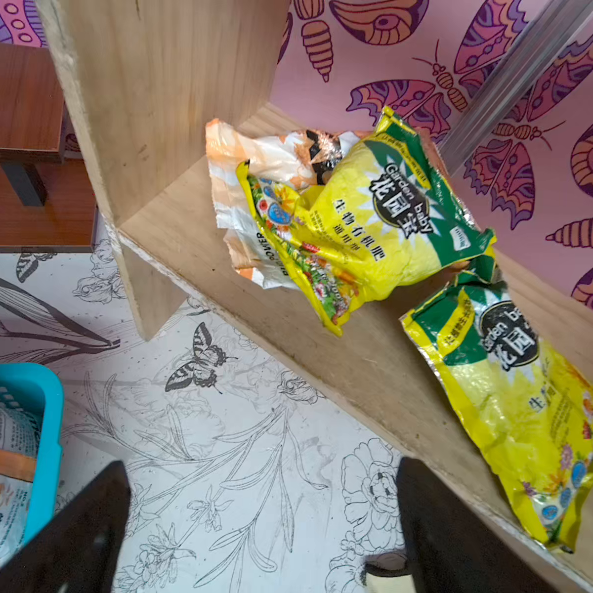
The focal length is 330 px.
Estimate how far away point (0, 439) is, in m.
0.235
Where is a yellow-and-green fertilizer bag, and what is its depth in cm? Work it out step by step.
Location: (539, 421)
Edges: (435, 295), (590, 489)
Apparent size = √((590 − 435)² + (489 − 295)²) = 248 px
Real size ≈ 13.9 cm
Depth = focal length × real size / apparent size = 330 × 13.9 / 248 = 18.5 cm
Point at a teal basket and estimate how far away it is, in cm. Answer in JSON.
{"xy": [22, 386], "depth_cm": 28.0}
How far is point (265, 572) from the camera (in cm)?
33.5
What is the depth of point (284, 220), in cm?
18.3
